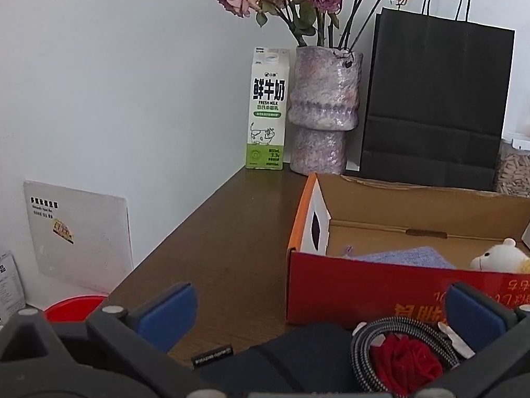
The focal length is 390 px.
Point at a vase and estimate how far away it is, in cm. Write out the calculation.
Position in the image: (323, 102)
Edge pixels: (289, 109), (357, 113)
Apparent size = sqrt((357 - 289)^2 + (113 - 109)^2) = 68 px
Physical size: about 12.6 cm
Distance from the camera = focal length * physical size / apparent size = 390 * 12.6 / 68 = 72.3 cm
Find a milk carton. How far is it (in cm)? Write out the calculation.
Position in the image: (271, 65)
Edge pixels: (263, 168), (272, 48)
Apparent size = sqrt((272 - 263)^2 + (168 - 48)^2) = 120 px
Physical size: about 22.9 cm
Distance from the camera = focal length * physical size / apparent size = 390 * 22.9 / 120 = 74.4 cm
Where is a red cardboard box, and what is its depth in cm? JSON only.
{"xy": [344, 215], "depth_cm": 51.9}
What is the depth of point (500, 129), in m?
0.65
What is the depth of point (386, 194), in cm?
50.8
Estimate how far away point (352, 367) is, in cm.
23.4
